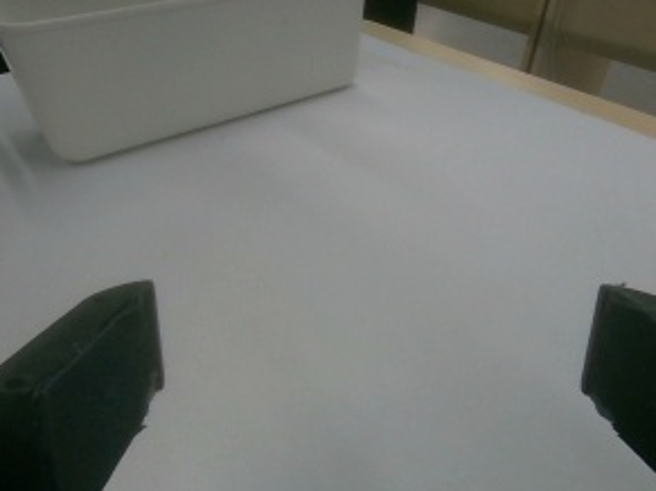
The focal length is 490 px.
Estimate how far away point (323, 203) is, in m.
0.310
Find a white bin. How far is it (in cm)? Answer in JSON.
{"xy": [188, 68], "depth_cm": 34.2}
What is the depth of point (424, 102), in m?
0.423
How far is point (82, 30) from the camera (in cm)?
29.1
